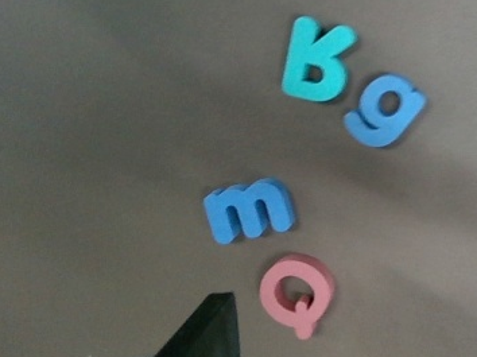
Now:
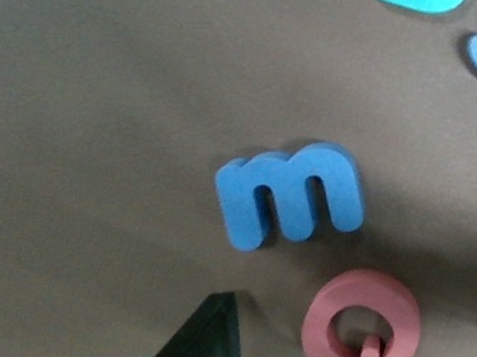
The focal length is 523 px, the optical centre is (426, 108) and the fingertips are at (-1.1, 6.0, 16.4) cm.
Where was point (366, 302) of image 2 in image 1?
[296, 273]
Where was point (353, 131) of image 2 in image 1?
[283, 170]
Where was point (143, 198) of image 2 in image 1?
[164, 214]
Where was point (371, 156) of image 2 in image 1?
[295, 184]
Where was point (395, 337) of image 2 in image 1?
[315, 294]
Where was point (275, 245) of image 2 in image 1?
[241, 240]
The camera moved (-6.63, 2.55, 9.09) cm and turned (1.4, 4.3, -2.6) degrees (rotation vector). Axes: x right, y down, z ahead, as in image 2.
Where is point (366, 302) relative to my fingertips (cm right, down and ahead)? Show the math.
Match in image 1: (296, 273)
Lens distortion: small
Without the rotation = (296, 273) rotated by (-1.4, -4.3, 2.6) degrees = (244, 284)
Parallax in x = 244 - 366 = -122 px
Pixels from centre = 244 - 426 = -182 px
Depth = (focal length * move right - pixels from centre * move ahead) / parallax = (523 * (-6.63) - (-182) * 9.09) / (-122) = (-3467.49 - (-1654.38)) / (-122) = -1813.11 / (-122) = 14.9 cm
Right of the camera = (x - centre x) * depth / focal length = (366 - 426) * 14.9 / 523 = -1.7 cm
Down from the camera = (y - centre y) * depth / focal length = (302 - 108) * 14.9 / 523 = 5.5 cm
From the fingertips = (right, down, depth) - fingertips = (-1.7, 5.5, 14.9) - (-1.1, 6.0, 16.4) = (-0.6, -0.5, -1.5) cm
Between the fingers? yes
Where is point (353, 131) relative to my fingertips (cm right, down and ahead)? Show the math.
Match in image 1: (283, 170)
Lens distortion: small
Without the rotation = (283, 170) rotated by (-1.4, -4.3, 2.6) degrees = (236, 177)
Parallax in x = 236 - 353 = -117 px
Pixels from centre = 236 - 426 = -190 px
Depth = (focal length * move right - pixels from centre * move ahead) / parallax = (523 * (-6.63) - (-190) * 9.09) / (-117) = (-3467.49 - (-1727.1)) / (-117) = -1740.39 / (-117) = 14.9 cm
Right of the camera = (x - centre x) * depth / focal length = (353 - 426) * 14.9 / 523 = -2.1 cm
Down from the camera = (y - centre y) * depth / focal length = (131 - 108) * 14.9 / 523 = 0.7 cm
From the fingertips = (right, down, depth) - fingertips = (-2.1, 0.7, 14.9) - (-1.1, 6.0, 16.4) = (-1.0, -5.3, -1.5) cm
Between the fingers? no
